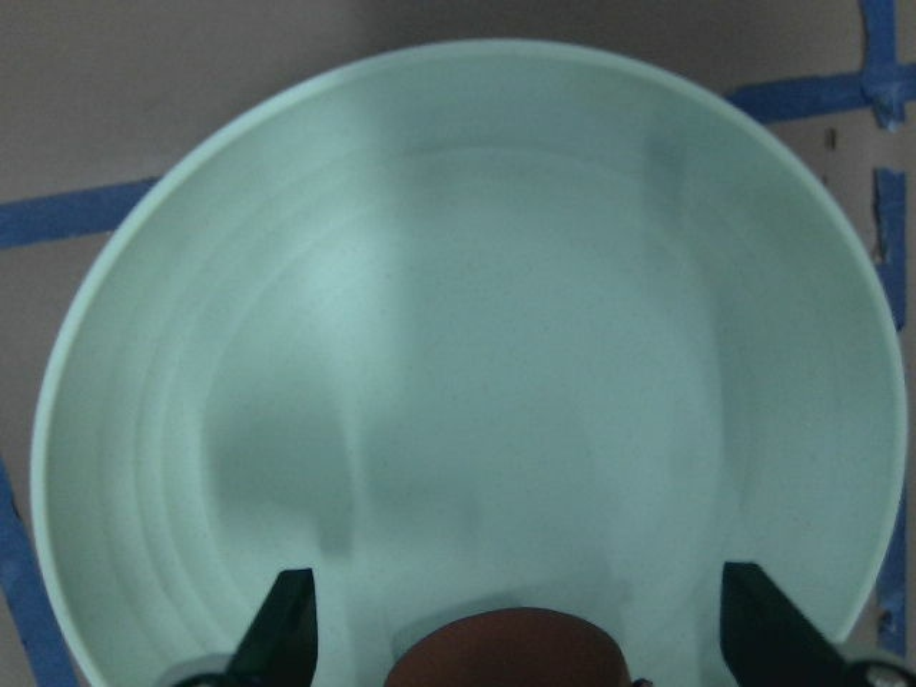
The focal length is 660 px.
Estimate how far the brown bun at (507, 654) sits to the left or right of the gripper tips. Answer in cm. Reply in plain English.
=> Measured sideways from the fingers, the position of the brown bun at (507, 654) is 0.1 centimeters left.
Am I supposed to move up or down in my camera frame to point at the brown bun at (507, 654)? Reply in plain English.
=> In the wrist camera image, pointing straight at the brown bun at (507, 654) requires the gripper to move down.
